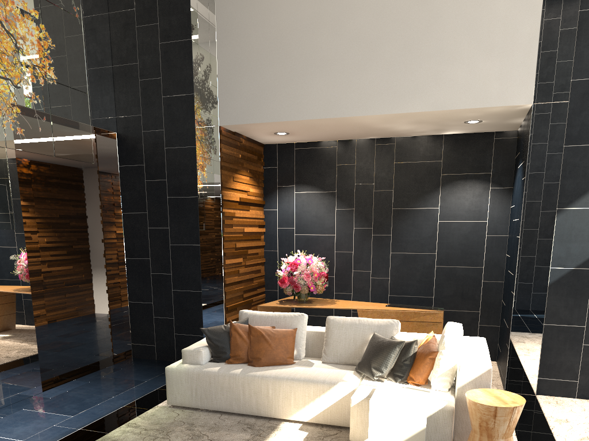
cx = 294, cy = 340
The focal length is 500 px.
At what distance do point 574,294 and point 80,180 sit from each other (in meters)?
8.61

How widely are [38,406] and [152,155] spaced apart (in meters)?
3.15

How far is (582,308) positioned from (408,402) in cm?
247

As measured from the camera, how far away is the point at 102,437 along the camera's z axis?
13.2ft

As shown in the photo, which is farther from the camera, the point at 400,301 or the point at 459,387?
the point at 400,301

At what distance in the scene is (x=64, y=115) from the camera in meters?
4.00

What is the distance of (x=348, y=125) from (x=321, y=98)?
0.51 m

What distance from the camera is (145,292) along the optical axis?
6.31 m

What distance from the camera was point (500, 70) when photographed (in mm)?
4605

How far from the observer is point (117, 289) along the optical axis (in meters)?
6.44

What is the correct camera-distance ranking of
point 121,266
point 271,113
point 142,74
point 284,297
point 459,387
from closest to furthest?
point 459,387 → point 271,113 → point 142,74 → point 121,266 → point 284,297

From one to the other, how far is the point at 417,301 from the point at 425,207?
47.4 inches

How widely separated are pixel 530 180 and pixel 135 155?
173 inches

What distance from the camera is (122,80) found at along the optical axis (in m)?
5.81

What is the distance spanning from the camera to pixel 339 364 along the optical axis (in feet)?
15.3

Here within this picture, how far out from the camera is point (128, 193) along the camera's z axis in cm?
610

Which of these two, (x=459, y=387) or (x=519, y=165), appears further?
(x=519, y=165)

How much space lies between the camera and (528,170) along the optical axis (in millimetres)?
4701

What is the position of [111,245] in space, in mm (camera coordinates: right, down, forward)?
(-2338, -1202, 6331)

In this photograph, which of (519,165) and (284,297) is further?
(284,297)

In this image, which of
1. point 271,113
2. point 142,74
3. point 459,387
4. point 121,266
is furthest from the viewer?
point 121,266

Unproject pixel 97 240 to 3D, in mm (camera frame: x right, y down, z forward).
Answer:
(-3851, -1930, 9695)

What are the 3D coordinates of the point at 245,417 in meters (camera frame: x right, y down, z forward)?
(-0.44, 0.70, 4.47)
